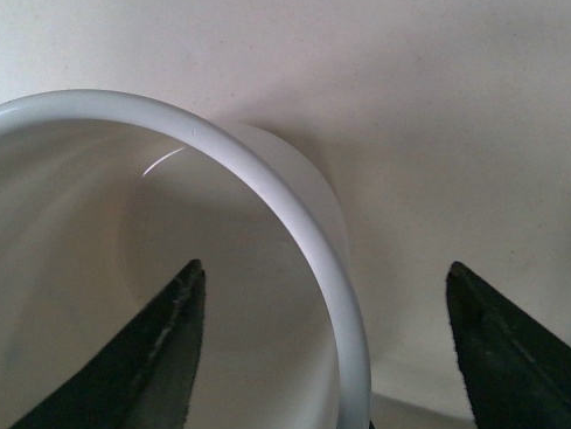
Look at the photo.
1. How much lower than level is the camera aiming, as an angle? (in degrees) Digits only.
78
